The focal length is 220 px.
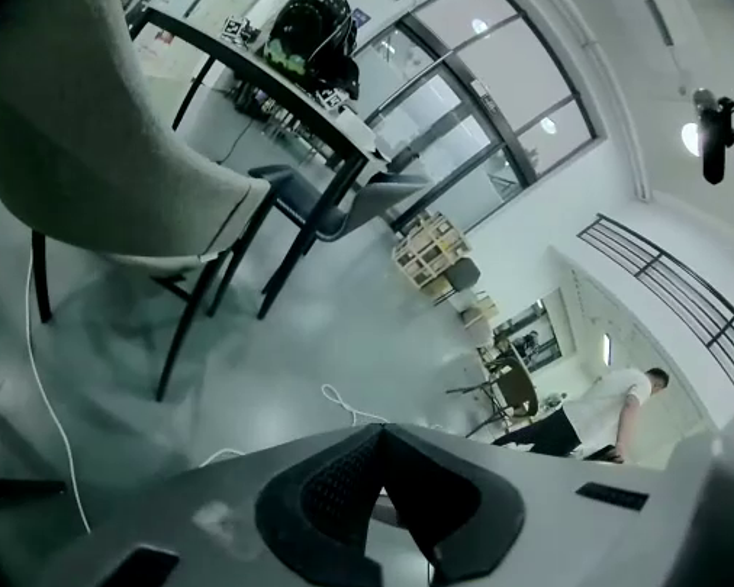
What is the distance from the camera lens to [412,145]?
3254mm

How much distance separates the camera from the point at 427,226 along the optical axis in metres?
2.656

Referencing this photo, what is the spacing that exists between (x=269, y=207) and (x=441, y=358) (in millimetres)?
2138

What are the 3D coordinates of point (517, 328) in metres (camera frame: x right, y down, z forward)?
(4.050, 0.866, 5.167)

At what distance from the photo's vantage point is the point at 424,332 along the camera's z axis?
7.148 feet

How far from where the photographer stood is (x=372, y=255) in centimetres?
237.6

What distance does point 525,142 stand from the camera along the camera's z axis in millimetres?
2936

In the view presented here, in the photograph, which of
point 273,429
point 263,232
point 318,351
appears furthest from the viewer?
point 263,232

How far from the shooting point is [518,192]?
11.331 feet

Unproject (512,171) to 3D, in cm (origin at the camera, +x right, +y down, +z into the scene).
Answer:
(254.7, -224.9, 327.9)

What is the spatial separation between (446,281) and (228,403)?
3.398 metres

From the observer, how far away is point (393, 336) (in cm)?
164.1

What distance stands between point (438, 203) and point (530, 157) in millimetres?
1900

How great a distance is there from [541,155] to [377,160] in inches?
173.90

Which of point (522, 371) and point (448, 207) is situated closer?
point (522, 371)

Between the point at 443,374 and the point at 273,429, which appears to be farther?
the point at 443,374

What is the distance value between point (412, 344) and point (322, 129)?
5.324 ft

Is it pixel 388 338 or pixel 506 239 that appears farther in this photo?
pixel 506 239

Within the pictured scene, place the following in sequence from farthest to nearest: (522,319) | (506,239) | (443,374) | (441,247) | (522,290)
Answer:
(522,319) → (522,290) → (506,239) → (441,247) → (443,374)

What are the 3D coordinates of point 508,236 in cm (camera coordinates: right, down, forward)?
(260.0, -110.8, 363.8)

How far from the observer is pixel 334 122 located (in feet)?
1.690

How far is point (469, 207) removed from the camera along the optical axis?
3.745 m

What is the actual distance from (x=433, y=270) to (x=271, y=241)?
2.194 m
